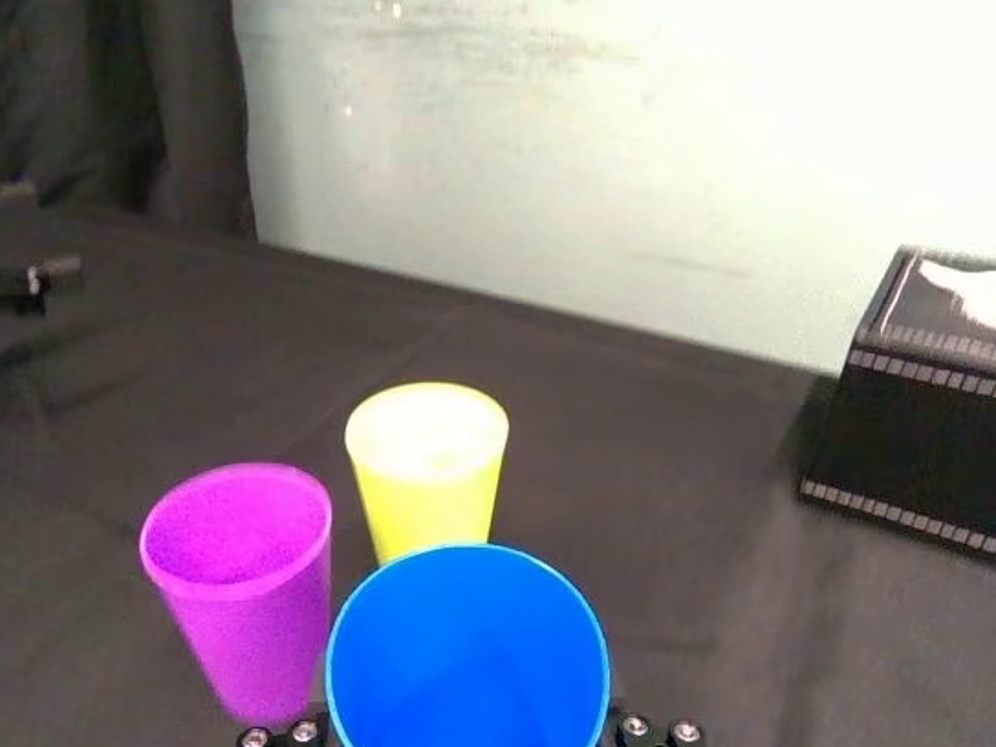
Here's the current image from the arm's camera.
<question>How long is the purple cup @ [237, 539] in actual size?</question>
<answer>It comes to about 93 millimeters.</answer>
